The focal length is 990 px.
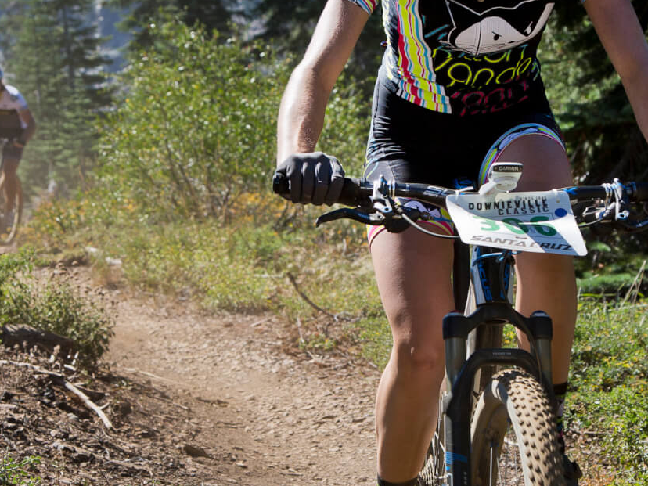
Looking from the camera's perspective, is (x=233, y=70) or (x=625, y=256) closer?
(x=625, y=256)

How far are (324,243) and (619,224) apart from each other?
9.64 m

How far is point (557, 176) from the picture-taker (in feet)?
9.49

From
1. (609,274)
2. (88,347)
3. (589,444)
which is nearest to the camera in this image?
(589,444)

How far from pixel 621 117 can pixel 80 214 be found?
28.6ft

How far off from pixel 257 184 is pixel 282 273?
324cm

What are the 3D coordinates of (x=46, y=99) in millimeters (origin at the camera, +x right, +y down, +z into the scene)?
(-14671, -7574, 52611)

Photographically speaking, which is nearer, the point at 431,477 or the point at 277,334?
the point at 431,477

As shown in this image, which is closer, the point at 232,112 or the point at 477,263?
the point at 477,263

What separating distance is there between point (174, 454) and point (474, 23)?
3.38 m

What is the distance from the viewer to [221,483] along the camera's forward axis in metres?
5.34

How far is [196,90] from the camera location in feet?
44.2

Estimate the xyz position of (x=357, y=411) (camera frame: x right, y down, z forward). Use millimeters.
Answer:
(235, 1182, 6911)

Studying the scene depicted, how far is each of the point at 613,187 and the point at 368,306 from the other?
6.81 metres

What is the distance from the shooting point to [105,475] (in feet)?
15.7

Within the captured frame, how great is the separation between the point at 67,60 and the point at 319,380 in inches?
1858

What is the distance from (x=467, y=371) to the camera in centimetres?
248

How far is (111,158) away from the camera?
14329 millimetres

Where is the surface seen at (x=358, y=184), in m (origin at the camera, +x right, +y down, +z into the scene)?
(0.09, -0.14, 2.44)

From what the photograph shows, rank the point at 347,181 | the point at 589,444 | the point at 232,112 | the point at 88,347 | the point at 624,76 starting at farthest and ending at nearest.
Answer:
the point at 232,112 → the point at 88,347 → the point at 589,444 → the point at 624,76 → the point at 347,181

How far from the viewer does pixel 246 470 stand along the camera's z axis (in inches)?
227

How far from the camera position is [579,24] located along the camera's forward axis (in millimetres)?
8205

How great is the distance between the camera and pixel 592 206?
7.98ft
